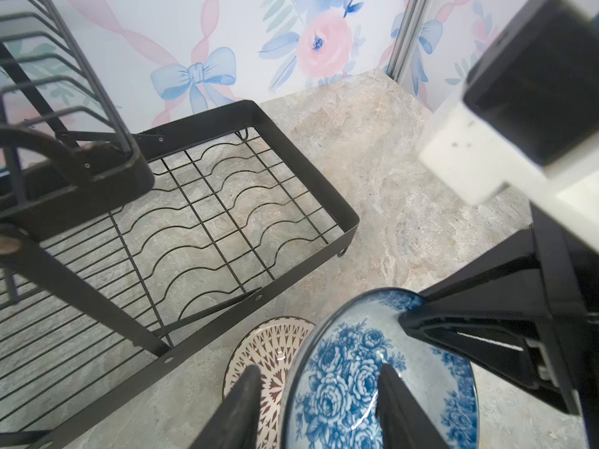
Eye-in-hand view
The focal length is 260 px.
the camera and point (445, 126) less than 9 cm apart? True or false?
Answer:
True.
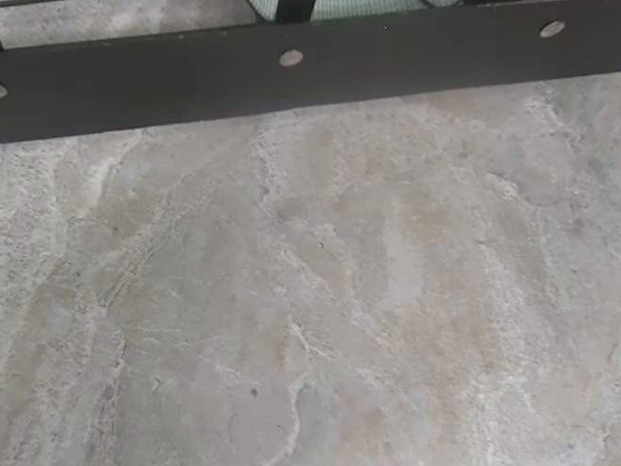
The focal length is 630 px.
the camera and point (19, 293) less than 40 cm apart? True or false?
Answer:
True.
